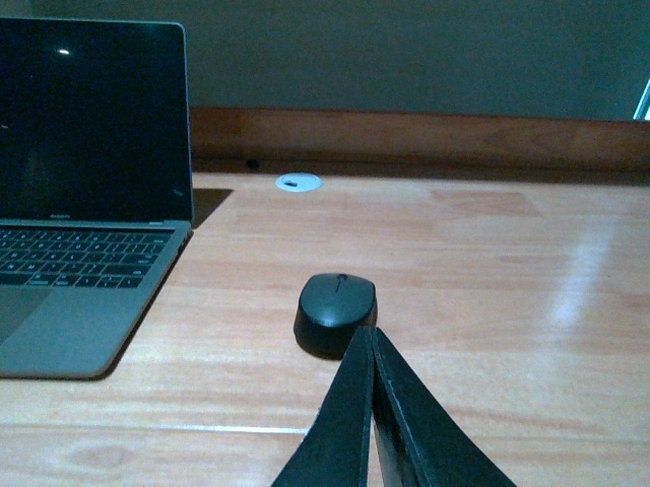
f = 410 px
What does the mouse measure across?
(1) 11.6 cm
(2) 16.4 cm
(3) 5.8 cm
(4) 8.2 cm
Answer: (3) 5.8 cm
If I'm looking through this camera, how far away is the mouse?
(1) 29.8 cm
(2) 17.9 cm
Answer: (1) 29.8 cm
